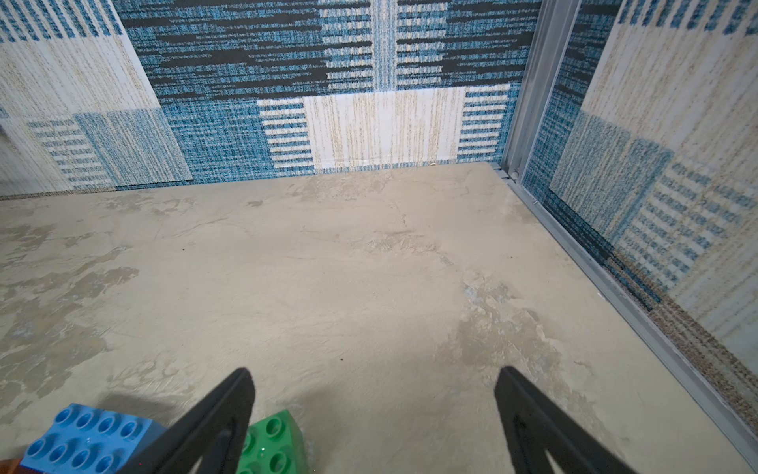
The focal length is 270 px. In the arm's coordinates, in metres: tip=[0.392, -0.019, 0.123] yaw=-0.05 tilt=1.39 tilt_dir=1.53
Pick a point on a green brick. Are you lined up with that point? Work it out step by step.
Green brick: at (272, 448)
Where the gripper would land if lowered straight down: below the picture
Offset right in the picture ~ -0.057 m
Offset up in the picture ~ 0.003 m
Picture right, in the arm's axes = (cos(yaw), sin(yaw)) = (cos(-0.05), sin(-0.05)) = (0.999, -0.050)
Picture up, in the arm's axes = (-sin(yaw), cos(yaw)) = (0.050, 0.999)
Move = offset right * picture right + offset up * picture up = -0.057 * (0.999, -0.050) + 0.003 * (0.050, 0.999) = (-0.057, 0.006) m
Goal = tip + move = (0.392, -0.019) + (-0.057, 0.006) = (0.335, -0.013) m
Length of the move = sqrt((-0.057)**2 + 0.006**2) = 0.057 m
Lined up (within 0.02 m)? 0.057 >= 0.02, so no
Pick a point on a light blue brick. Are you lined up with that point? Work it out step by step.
Light blue brick: at (89, 437)
Where the gripper would land if lowered straight down: below the picture
Offset right in the picture ~ -0.180 m
Offset up in the picture ~ 0.014 m
Picture right, in the arm's axes = (cos(yaw), sin(yaw)) = (cos(-0.05), sin(-0.05)) = (0.999, -0.050)
Picture up, in the arm's axes = (-sin(yaw), cos(yaw)) = (0.050, 0.999)
Move = offset right * picture right + offset up * picture up = -0.180 * (0.999, -0.050) + 0.014 * (0.050, 0.999) = (-0.179, 0.023) m
Goal = tip + move = (0.392, -0.019) + (-0.179, 0.023) = (0.213, 0.004) m
Length of the move = sqrt((-0.179)**2 + 0.023**2) = 0.180 m
Lined up (within 0.02 m)? 0.180 >= 0.02, so no
